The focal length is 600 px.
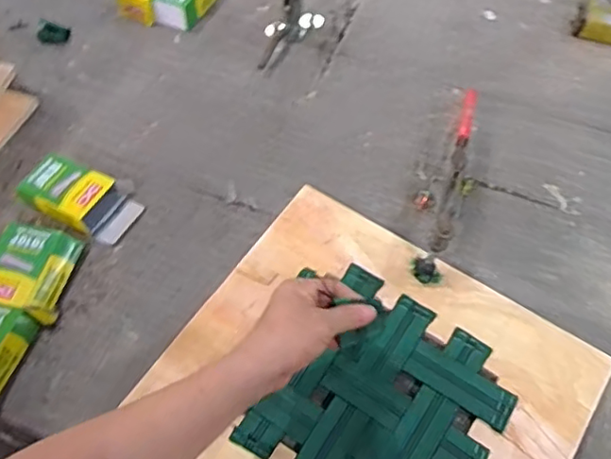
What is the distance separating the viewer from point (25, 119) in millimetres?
910

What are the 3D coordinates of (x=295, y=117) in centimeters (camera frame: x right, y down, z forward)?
(-1.6, -17.5, 94.0)

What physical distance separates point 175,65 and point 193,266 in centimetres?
38.8

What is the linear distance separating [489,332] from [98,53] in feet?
2.50

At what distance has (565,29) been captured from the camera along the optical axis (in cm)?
106.8

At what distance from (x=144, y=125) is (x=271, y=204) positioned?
0.24 meters

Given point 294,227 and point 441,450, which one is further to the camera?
point 294,227

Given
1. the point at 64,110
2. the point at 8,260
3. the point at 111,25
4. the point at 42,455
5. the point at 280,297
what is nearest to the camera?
the point at 42,455

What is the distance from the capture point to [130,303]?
752mm

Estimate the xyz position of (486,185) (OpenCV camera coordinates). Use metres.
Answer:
(0.262, -0.064, 0.875)

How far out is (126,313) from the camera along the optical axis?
0.74 metres

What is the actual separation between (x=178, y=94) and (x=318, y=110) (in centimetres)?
22.5

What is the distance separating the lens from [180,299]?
749 mm

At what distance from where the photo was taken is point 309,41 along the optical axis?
40.62 inches

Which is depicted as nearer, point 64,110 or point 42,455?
point 42,455

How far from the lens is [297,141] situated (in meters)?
0.91

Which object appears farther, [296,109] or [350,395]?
[296,109]

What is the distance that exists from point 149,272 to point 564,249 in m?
0.55

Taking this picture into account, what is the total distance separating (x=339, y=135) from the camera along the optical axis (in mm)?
924

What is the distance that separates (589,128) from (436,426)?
554mm

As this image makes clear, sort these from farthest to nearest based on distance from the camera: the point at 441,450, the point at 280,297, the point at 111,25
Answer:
the point at 111,25 > the point at 441,450 > the point at 280,297

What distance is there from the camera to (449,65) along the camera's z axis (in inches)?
39.77

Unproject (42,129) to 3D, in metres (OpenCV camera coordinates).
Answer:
(-0.399, -0.151, 0.904)
